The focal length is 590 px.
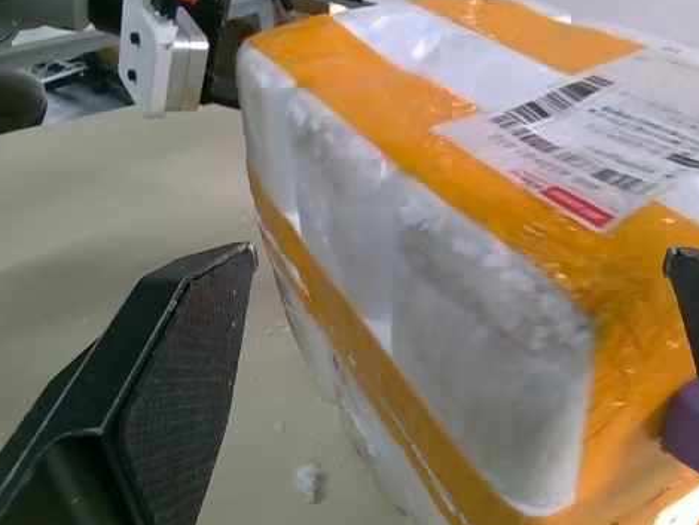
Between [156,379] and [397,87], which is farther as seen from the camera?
[397,87]

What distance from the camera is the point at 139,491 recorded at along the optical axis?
0.06 meters

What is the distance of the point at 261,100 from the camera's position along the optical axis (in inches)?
9.19

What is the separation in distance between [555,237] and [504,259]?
12 millimetres

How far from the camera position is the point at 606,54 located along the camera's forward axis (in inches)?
8.02

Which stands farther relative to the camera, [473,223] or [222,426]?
[473,223]

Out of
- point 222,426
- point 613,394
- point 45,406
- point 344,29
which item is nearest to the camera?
point 45,406

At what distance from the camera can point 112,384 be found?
6.3cm

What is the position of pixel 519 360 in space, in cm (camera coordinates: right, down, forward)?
(3.5, 2.0, 12.0)

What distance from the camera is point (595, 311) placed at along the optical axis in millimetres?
111

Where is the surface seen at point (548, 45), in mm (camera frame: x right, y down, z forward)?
(76, -83, 216)

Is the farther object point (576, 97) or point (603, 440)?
point (576, 97)

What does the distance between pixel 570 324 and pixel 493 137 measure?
72 millimetres

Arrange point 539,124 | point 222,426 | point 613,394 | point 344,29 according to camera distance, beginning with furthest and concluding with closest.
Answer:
1. point 344,29
2. point 539,124
3. point 613,394
4. point 222,426

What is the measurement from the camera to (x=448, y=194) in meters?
0.15

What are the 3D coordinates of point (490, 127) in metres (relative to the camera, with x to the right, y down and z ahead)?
(0.042, -0.040, 0.171)

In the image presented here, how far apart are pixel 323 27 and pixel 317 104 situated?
0.223 feet

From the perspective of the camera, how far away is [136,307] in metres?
0.07

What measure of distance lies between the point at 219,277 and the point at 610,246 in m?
0.08

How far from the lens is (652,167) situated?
14.3cm

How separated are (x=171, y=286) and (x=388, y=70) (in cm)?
16.1

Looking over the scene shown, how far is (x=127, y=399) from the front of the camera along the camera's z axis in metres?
0.06

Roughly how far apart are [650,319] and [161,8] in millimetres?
246
